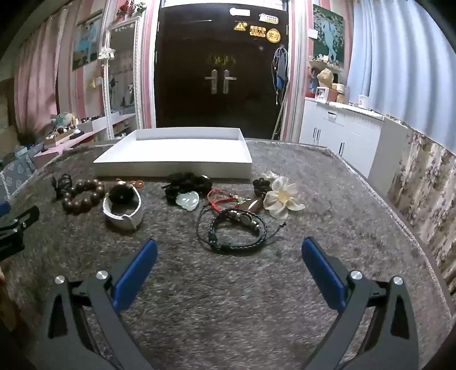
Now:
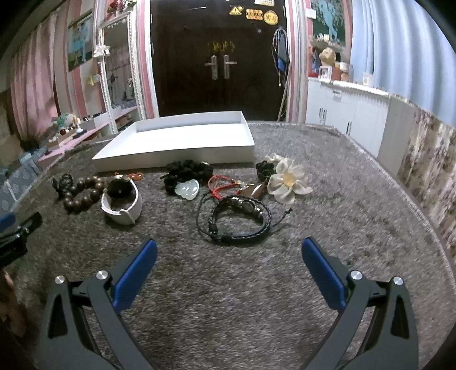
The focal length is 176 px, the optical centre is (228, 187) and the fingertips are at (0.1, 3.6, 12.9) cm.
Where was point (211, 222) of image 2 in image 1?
[211, 232]
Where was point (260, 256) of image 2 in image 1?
[256, 265]
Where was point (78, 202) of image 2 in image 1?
[78, 204]
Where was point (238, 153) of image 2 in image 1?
[236, 169]
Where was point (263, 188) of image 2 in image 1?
[259, 203]
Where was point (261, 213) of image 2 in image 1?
[258, 226]
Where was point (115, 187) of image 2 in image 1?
[117, 192]
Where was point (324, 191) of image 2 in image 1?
[316, 209]
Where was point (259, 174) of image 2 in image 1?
[256, 190]
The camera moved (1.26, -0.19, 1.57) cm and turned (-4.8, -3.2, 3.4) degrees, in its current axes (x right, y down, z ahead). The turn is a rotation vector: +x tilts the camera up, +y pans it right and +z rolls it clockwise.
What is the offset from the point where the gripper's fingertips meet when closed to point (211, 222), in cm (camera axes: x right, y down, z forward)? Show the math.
Same point in image 1: (211, 232)
Lens distortion: small
Without the rotation = (211, 232) rotated by (4.8, 3.2, -3.4) degrees = (223, 217)
Parallax in x = 223 - 211 = 12 px
Pixels from centre = 223 - 228 = -5 px
Depth = (focal length * move right - pixels from centre * move ahead) / parallax = (176 * 1.26 - (-5) * 1.57) / 12 = (221.76 - (-7.85)) / 12 = 229.61 / 12 = 19.1 cm
Right of the camera ~ -1.8 cm
Down from the camera ~ 4.0 cm
From the fingertips = (right, down, depth) - fingertips = (-1.8, 4.0, 19.1) - (0.1, 3.6, 12.9) = (-1.9, 0.4, 6.2) cm
Between the fingers? no
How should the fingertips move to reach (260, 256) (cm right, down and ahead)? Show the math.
Same point in image 1: (256, 265)
Lens distortion: small
Without the rotation = (256, 265) rotated by (4.8, 3.2, -3.4) degrees = (269, 247)
Parallax in x = 269 - 260 = 9 px, too small to triangulate
Depth ~ 15.9 cm
Right of the camera ~ 3.1 cm
Down from the camera ~ 6.8 cm
From the fingertips = (right, down, depth) - fingertips = (3.1, 6.8, 15.9) - (0.1, 3.6, 12.9) = (3.0, 3.2, 3.0) cm
Between the fingers? no
